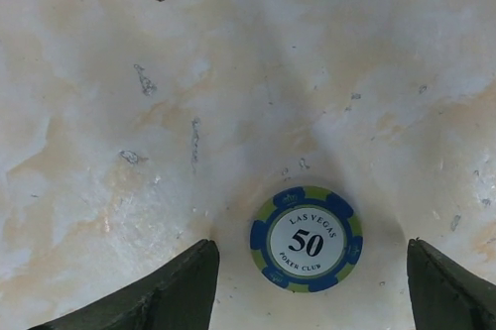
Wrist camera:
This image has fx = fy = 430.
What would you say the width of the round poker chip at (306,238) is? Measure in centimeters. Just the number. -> 4.0
